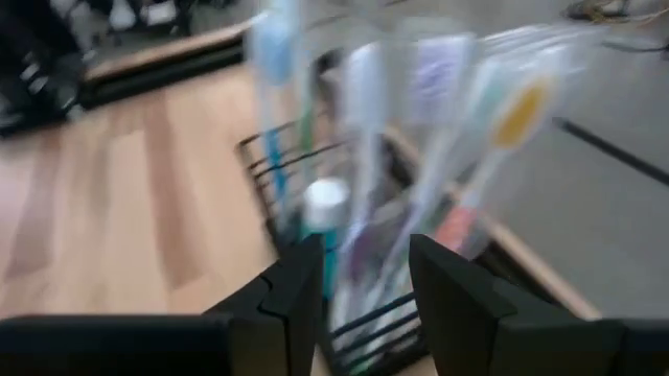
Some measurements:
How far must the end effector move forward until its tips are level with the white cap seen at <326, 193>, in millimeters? ~85 mm.
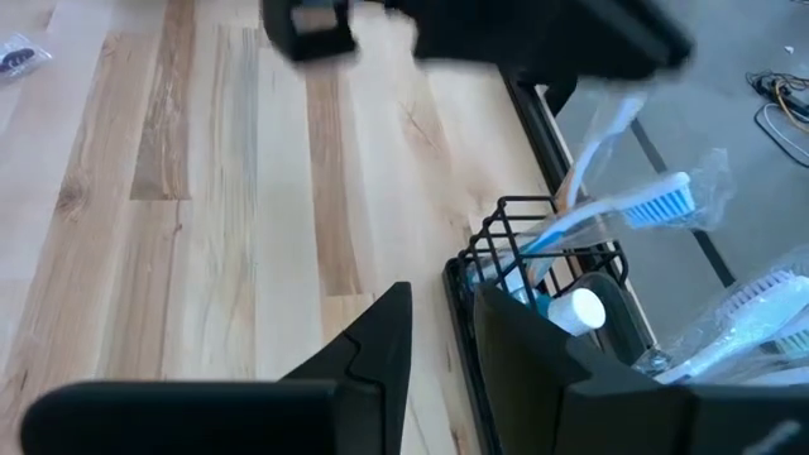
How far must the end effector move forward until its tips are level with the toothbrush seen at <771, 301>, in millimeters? ~30 mm.
